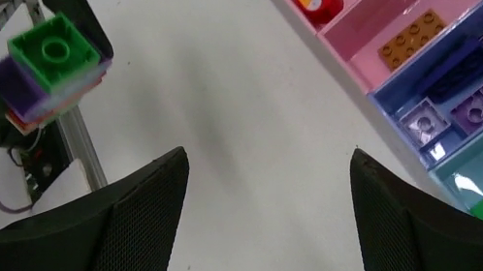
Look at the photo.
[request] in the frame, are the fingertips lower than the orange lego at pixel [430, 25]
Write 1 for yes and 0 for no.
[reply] 1
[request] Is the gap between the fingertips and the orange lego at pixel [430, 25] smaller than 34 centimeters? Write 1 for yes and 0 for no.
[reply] 1
